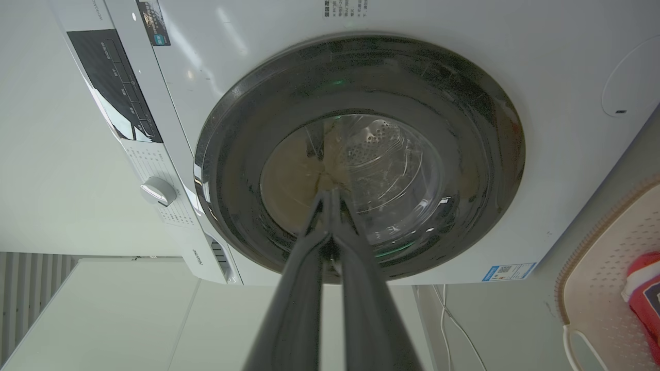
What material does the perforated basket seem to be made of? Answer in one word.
Plastic

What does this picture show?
A gripper points at the round door of a white front-loading washing machine, with a pale perforated basket holding something red off to the right.

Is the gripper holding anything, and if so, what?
It doesn't appear to be holding anything.

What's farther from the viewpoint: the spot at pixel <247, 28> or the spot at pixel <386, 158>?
spot at pixel <386, 158>

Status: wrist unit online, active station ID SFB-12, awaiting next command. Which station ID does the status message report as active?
SFB-12

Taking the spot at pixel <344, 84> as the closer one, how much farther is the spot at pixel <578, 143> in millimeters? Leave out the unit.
101

